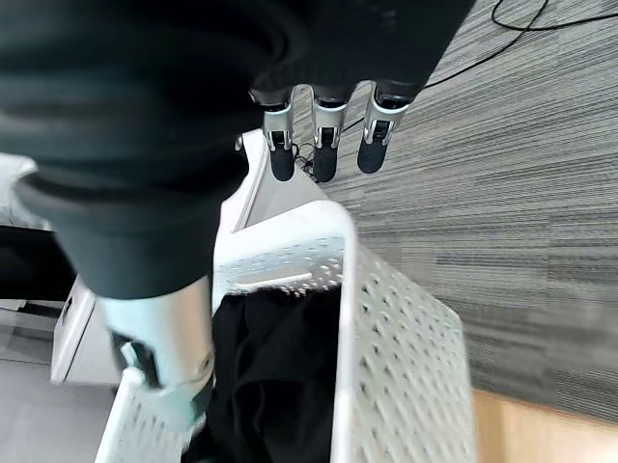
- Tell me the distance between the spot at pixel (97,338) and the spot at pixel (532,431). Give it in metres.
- They're about 0.535 m apart.
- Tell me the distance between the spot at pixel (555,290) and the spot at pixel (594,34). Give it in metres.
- They're about 0.547 m apart.
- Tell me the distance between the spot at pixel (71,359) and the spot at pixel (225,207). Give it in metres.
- They're about 0.380 m apart.
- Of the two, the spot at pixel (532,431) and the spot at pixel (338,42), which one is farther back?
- It would be the spot at pixel (532,431).
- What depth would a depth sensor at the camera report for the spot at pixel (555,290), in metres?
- Approximately 0.516 m.
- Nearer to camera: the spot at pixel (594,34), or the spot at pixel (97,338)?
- The spot at pixel (97,338) is closer to the camera.
